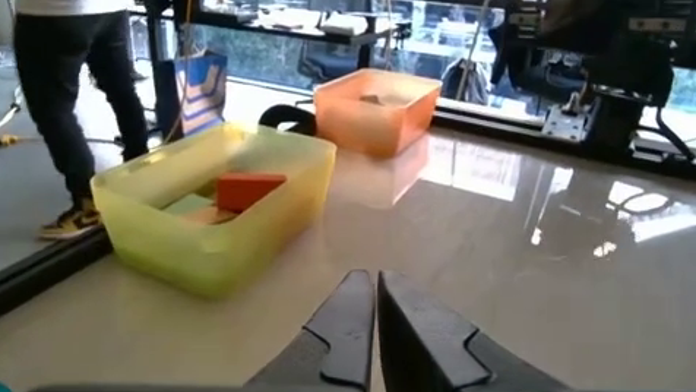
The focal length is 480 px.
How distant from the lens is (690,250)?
463mm

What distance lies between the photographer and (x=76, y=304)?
12.32 inches

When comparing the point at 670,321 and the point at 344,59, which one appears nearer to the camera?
the point at 670,321

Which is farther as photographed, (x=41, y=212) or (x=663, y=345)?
(x=41, y=212)

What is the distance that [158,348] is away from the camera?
0.286 m

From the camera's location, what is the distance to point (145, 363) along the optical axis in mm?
275

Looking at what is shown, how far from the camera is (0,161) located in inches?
92.87

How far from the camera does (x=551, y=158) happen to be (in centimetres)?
64.8

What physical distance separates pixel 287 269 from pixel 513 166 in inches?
14.41

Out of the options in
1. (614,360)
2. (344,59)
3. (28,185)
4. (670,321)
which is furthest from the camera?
(344,59)

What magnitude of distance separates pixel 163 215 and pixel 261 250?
82 millimetres

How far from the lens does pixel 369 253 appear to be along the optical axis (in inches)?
16.00

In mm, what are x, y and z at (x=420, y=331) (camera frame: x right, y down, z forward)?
(11, 21, 74)

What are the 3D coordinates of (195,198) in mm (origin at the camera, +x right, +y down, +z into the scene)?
(-141, 2, 428)

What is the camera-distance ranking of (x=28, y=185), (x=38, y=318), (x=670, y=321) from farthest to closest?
(x=28, y=185) > (x=670, y=321) > (x=38, y=318)

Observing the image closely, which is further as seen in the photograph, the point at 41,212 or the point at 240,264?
the point at 41,212

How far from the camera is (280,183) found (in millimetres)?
409

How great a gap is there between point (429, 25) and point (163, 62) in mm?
1757

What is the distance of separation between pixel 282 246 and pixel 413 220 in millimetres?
140

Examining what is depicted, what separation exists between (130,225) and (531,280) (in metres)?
0.316

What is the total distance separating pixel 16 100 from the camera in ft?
10.149

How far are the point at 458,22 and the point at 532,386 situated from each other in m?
3.428

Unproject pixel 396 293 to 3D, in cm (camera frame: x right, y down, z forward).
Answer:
(0.9, 1.8, 8.9)
